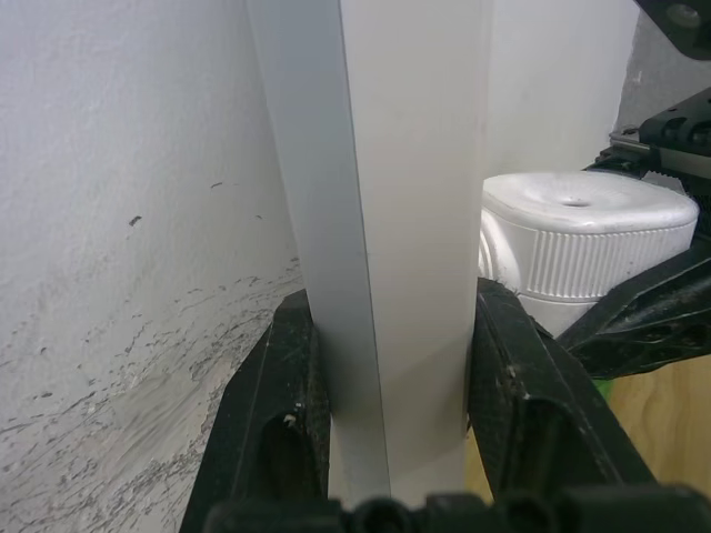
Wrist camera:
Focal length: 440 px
Prompt: What's the distance from my viewpoint to the heater at x=578, y=228 in centimeters? Answer in JSON.
Response: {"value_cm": 9.3}

Prompt: If you measured straight from the spot at pixel x=178, y=405 to the heater at x=578, y=228 with a ruler, what would you get in centimeters? Answer in JSON.
Response: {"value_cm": 12.0}

Prompt: Say which is more distant from the camera: the spot at pixel x=471, y=191 or the spot at pixel x=178, y=405. Answer in JSON.
Response: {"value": "spot at pixel x=178, y=405"}

Prompt: Measure how much further back the spot at pixel x=669, y=153 is relative to the spot at pixel x=401, y=202. Measure in centimeters. Answer in JSON.
Response: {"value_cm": 6.6}

Prompt: What's the camera's distance to the spot at pixel x=374, y=245 in centimeters? Answer in JSON.
Response: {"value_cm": 6.2}

Prompt: Depth of the spot at pixel x=113, y=36 from the viewer in centimeters? Answer in JSON.
Response: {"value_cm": 9.0}

